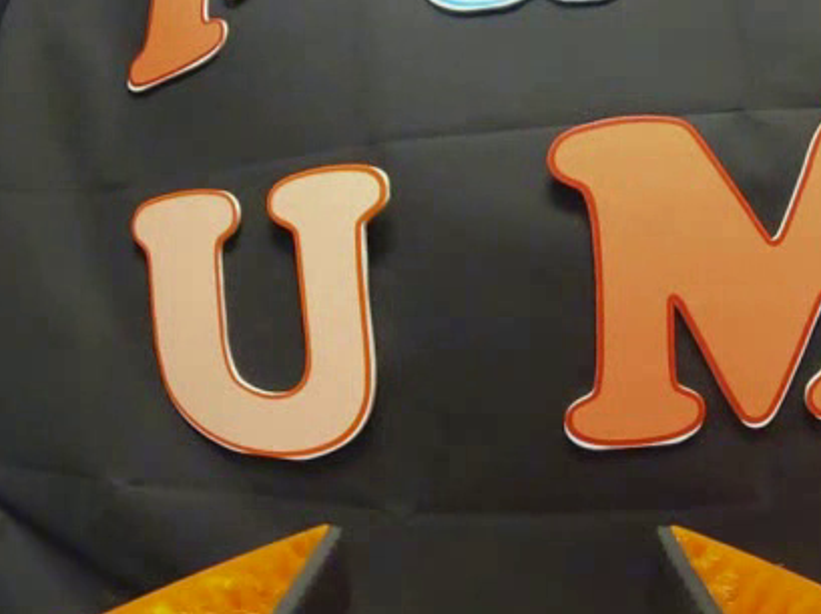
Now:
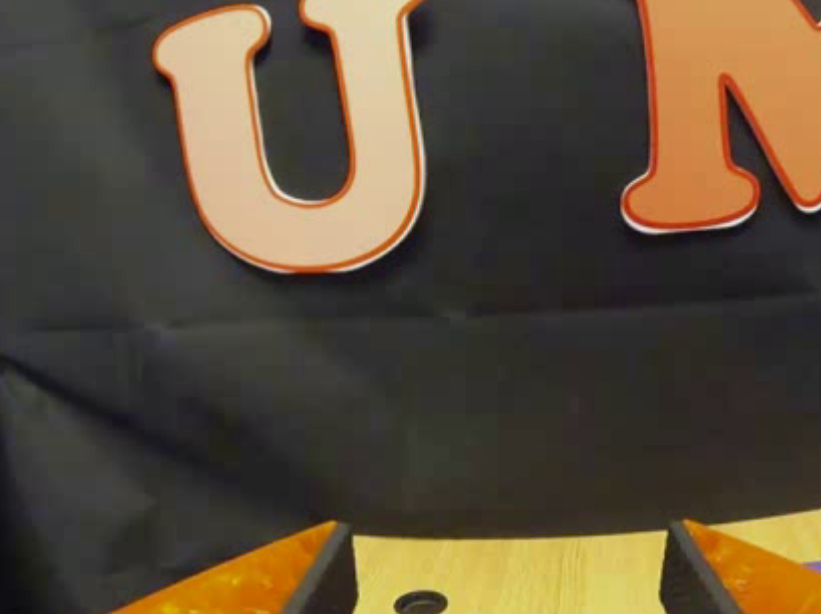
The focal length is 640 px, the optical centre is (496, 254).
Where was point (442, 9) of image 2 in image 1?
[403, 215]
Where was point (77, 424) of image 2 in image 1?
[36, 555]
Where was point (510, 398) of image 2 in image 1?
[451, 588]
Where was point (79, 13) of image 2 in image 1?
[68, 163]
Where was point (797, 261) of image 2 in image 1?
[743, 472]
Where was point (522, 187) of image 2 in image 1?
[469, 395]
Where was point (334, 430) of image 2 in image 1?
hidden
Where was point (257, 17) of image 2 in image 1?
[229, 204]
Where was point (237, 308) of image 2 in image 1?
[194, 476]
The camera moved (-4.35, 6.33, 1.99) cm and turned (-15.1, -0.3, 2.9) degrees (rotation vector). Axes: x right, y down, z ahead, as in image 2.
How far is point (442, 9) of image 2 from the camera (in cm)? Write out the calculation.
In image 1: (403, 215)
Lens distortion: too large to triangulate
Depth by eye ~ 56.1 cm
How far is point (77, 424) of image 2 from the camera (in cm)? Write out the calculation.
In image 1: (36, 555)
Lens distortion: too large to triangulate
Depth by eye ~ 71.1 cm
